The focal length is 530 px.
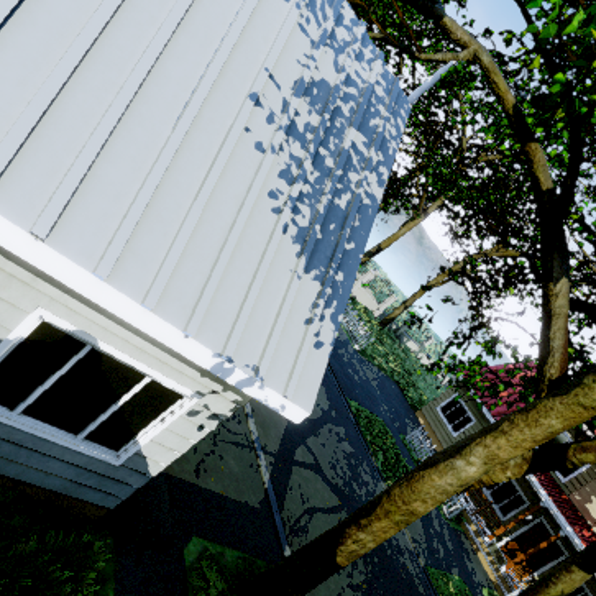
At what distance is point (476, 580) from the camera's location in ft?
58.6

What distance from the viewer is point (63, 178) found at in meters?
3.95

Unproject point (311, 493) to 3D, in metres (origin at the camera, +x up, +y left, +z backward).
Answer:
(-4.72, -0.33, -12.52)

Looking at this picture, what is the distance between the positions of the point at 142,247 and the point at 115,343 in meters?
1.23

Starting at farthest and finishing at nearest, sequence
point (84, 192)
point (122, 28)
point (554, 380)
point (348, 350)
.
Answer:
point (348, 350), point (554, 380), point (122, 28), point (84, 192)

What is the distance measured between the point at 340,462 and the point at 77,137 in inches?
520

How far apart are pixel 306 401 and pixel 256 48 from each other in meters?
3.76

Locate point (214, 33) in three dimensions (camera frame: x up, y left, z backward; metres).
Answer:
(2.51, 0.79, -5.10)

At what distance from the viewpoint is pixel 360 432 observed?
1896 centimetres

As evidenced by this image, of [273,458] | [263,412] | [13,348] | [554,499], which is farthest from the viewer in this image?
[554,499]

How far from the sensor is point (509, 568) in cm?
1930

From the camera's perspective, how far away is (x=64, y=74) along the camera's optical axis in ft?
13.0

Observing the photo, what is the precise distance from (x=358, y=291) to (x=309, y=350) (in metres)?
32.4

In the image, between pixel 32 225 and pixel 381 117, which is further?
pixel 381 117

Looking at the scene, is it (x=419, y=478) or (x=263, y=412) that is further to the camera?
(x=263, y=412)

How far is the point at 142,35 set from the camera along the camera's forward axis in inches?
178

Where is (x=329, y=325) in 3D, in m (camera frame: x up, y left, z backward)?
(-0.33, -0.37, -6.15)

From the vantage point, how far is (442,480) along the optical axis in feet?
21.4

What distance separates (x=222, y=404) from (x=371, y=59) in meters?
4.88

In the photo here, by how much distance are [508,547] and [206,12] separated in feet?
75.6

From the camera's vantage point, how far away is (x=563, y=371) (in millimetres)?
6420

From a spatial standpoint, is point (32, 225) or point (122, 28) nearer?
point (32, 225)

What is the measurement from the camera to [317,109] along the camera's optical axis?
6.19 m
